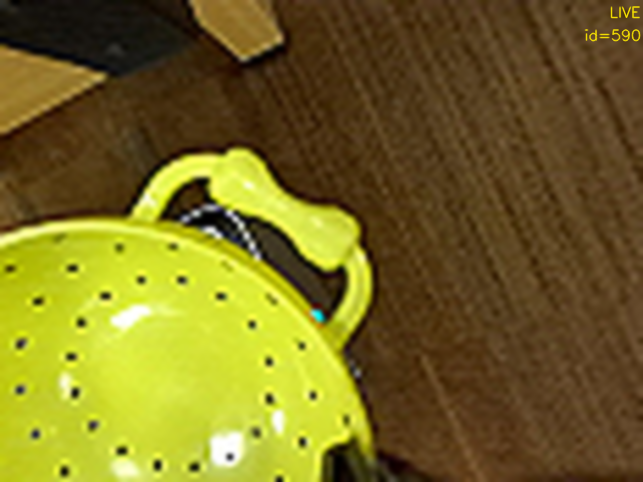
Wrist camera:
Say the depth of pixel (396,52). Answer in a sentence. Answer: The depth of pixel (396,52) is 83.2 cm.
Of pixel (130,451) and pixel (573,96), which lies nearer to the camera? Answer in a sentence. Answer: Looking at pixel (130,451) and pixel (573,96), the camera sits closer to pixel (130,451).
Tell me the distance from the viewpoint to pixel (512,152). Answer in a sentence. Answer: The distance between the lens and pixel (512,152) is 82.8 cm.
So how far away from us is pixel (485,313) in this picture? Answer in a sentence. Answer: In camera coordinates, pixel (485,313) has a depth of 88.2 cm.
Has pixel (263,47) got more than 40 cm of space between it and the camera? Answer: Yes.
